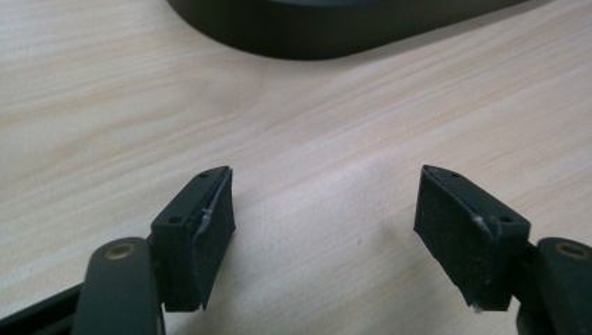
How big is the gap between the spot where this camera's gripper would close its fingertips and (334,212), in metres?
0.011

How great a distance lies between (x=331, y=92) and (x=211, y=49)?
6.0 centimetres

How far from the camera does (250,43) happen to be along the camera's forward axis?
0.141 meters

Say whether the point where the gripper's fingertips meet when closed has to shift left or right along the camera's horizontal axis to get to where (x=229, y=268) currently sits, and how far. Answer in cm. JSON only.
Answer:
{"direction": "left", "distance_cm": 3.2}

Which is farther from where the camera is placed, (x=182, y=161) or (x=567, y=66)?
(x=567, y=66)

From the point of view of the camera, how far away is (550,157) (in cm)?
13.9

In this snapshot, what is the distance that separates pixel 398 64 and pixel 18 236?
0.559 ft

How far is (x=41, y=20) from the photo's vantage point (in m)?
0.139

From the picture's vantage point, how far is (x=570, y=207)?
0.128 metres

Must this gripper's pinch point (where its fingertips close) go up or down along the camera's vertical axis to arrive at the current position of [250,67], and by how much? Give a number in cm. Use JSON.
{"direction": "up", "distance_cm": 5.4}

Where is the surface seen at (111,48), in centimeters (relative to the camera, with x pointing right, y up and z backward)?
(-8.4, 5.4, -13.7)

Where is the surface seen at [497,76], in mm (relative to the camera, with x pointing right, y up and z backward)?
(107, 49, -159)

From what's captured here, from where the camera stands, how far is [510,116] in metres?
0.147

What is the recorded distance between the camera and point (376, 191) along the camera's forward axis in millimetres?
120

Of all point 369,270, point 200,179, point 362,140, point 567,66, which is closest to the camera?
point 200,179

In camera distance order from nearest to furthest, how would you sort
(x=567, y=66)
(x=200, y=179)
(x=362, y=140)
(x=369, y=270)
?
(x=200, y=179) → (x=369, y=270) → (x=362, y=140) → (x=567, y=66)

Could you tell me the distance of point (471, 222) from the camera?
0.232 ft

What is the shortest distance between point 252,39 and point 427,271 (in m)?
0.121

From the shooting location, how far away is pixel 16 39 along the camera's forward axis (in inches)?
5.21

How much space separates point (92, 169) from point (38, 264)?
0.034 m

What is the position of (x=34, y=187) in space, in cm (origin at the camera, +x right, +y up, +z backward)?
(-9.2, -0.7, -10.5)

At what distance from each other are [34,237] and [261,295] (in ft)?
0.252

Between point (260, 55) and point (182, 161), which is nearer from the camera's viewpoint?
point (182, 161)

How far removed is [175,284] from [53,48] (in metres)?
0.131

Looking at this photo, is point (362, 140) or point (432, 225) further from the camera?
point (362, 140)

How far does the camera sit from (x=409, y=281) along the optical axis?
10.7 centimetres

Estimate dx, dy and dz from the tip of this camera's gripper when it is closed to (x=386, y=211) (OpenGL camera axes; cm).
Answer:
(2.5, -0.9, -0.4)
